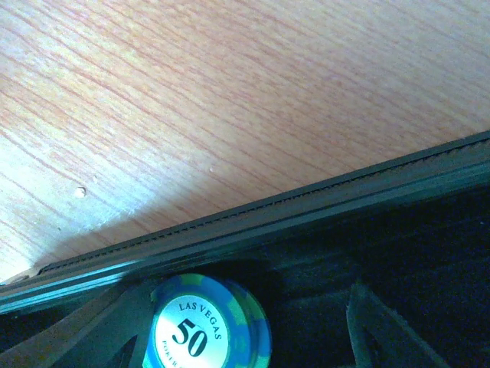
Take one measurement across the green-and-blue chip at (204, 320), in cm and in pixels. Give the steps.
Real size ≈ 3.0 cm
Edges: (153, 320), (249, 320)
Size in pixels = 249 - 153 = 96 px
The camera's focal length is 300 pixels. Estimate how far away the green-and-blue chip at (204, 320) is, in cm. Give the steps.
Distance from the camera = focal length * real size / size in pixels = 300 * 3.0 / 96 = 9.4 cm
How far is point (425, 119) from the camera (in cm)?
9.2
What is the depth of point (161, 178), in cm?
10.9
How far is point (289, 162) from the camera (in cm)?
10.1
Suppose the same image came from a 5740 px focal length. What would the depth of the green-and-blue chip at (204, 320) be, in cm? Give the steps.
Distance from the camera = focal length * real size / size in pixels = 5740 * 3.0 / 96 = 179.4 cm
